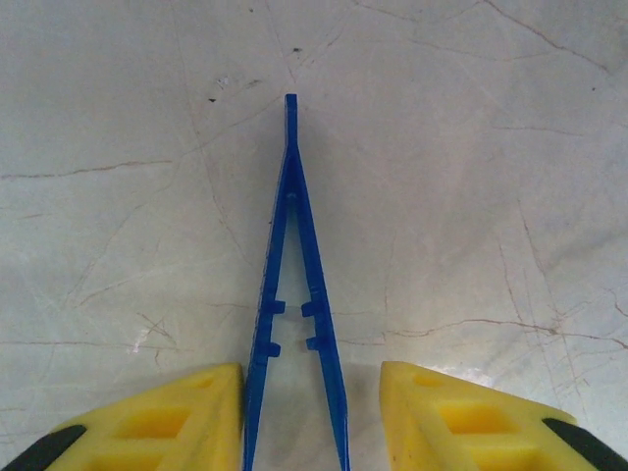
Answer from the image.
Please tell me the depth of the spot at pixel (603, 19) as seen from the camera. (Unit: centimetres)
9.2

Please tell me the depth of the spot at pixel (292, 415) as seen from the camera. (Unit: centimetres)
9.7

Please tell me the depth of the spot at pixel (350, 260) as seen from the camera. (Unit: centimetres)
9.3

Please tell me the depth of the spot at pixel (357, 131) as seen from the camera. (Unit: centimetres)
8.9

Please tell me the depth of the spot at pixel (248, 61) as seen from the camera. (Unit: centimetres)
8.5

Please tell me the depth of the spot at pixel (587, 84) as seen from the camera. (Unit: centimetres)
9.3

